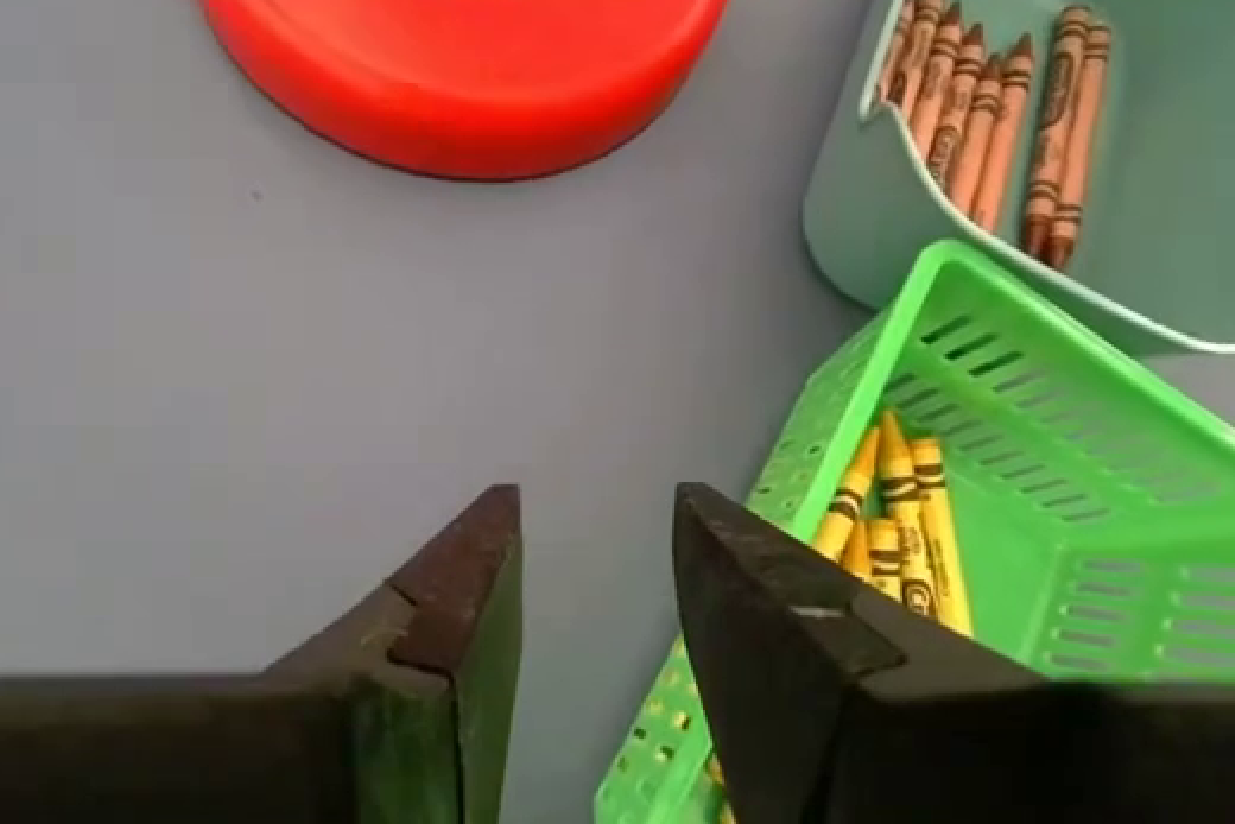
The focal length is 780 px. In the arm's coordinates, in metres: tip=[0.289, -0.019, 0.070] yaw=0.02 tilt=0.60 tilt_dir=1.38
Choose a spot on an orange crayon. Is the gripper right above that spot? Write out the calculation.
Orange crayon: at (1098, 39)
Going straight down, the gripper lands at: (528, 548)
Error right in the picture ≈ 0.181 m
Error up in the picture ≈ 0.158 m
Picture right, in the arm's axes = (cos(yaw), sin(yaw)) = (cos(0.02), sin(0.02)) = (1.000, 0.020)
Picture up, in the arm's axes = (-sin(yaw), cos(yaw)) = (-0.020, 1.000)
Move = error right × picture right + error up × picture up = 0.181 × (1.000, 0.020) + 0.158 × (-0.020, 1.000) = (0.178, 0.162) m
New position = tip + move = (0.289, -0.019) + (0.178, 0.162) = (0.467, 0.143) m
Length of the move = √(0.178² + 0.162²) = 0.241 m
Lined up (within 0.02 m)? 0.241 ≥ 0.02, so no
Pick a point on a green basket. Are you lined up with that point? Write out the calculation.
Green basket: at (1119, 499)
Going straight down, the gripper lands at: (528, 548)
Error right in the picture ≈ 0.146 m
Error up in the picture ≈ 0.012 m
Picture right, in the arm's axes = (cos(yaw), sin(yaw)) = (cos(0.02), sin(0.02)) = (1.000, 0.020)
Picture up, in the arm's axes = (-sin(yaw), cos(yaw)) = (-0.020, 1.000)
Move = error right × picture right + error up × picture up = 0.146 × (1.000, 0.020) + 0.012 × (-0.020, 1.000) = (0.146, 0.015) m
New position = tip + move = (0.289, -0.019) + (0.146, 0.015) = (0.435, -0.004) m
Length of the move = √(0.146² + 0.015²) = 0.147 m
Lined up (within 0.02 m)? 0.147 ≥ 0.02, so no
